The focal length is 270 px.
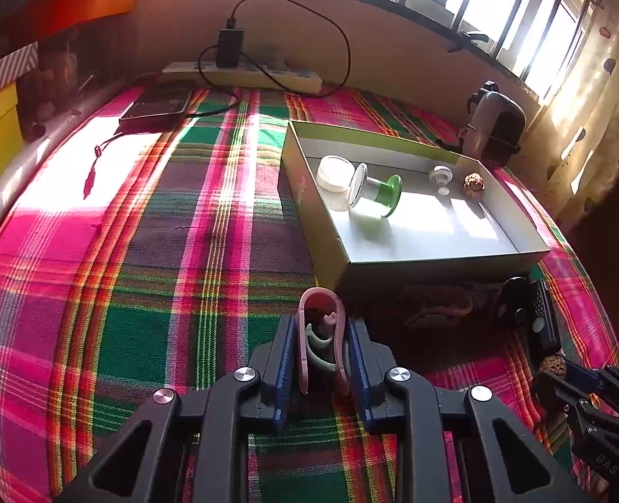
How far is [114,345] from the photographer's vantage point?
0.324 ft

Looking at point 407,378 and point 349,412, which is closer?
point 407,378

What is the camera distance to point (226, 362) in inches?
4.35

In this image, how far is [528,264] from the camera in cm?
18.9

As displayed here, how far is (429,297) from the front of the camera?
14.2 cm

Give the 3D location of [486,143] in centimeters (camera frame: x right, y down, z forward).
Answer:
(26.6, -16.5, 32.2)

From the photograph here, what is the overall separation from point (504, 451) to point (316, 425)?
0.261 ft

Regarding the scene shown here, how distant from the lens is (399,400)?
6.7 centimetres

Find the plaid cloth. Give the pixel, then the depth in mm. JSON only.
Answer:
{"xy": [114, 264], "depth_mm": 125}

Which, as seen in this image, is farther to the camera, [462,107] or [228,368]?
[462,107]

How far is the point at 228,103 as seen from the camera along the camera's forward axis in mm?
293

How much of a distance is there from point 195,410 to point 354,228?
0.492 feet

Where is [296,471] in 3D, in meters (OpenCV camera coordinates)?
(-0.007, 0.091, 0.085)

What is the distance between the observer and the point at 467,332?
0.150 m

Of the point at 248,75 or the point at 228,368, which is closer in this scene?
the point at 228,368

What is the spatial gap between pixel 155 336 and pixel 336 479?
0.104 metres

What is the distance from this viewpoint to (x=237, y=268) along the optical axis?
0.474ft

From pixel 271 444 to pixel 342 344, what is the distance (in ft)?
0.178
